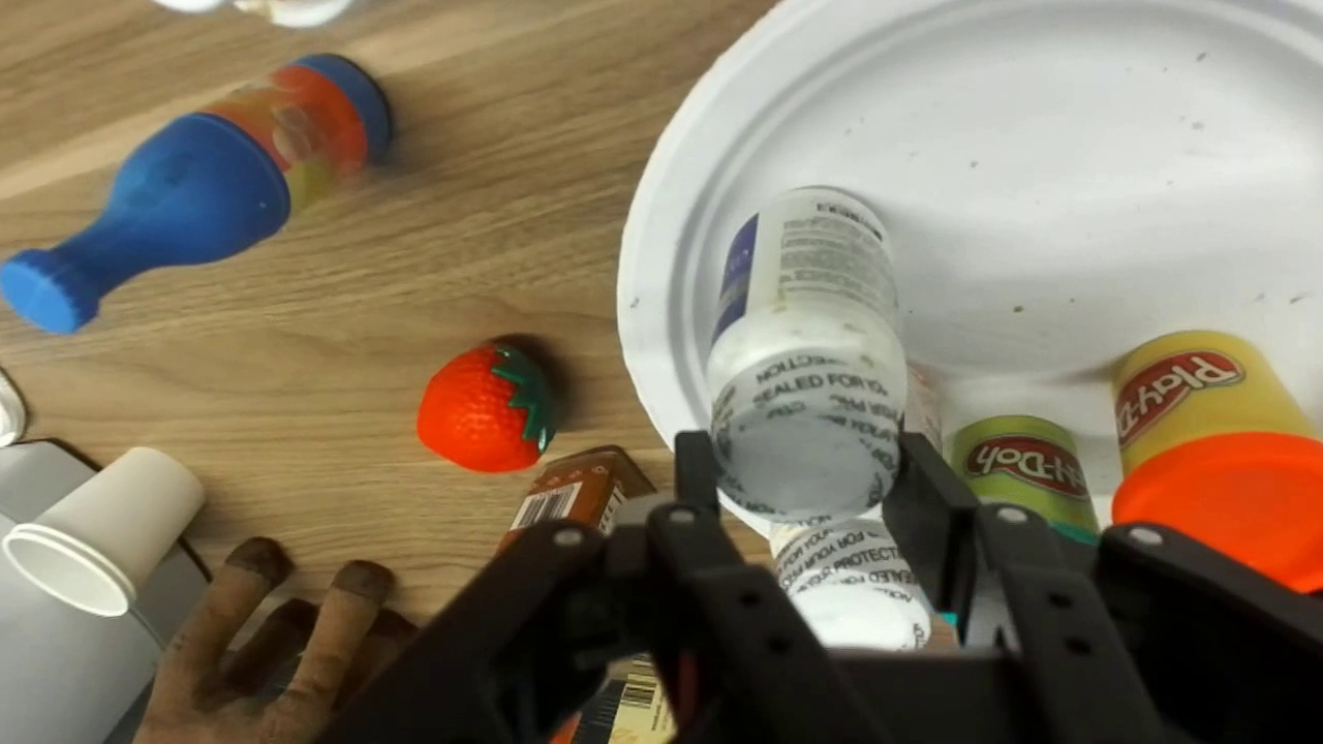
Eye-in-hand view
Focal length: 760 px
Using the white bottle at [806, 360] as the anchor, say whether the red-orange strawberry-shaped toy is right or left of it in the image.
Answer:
left
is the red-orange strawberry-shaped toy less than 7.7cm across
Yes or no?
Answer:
yes
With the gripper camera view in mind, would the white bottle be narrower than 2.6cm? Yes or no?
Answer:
no
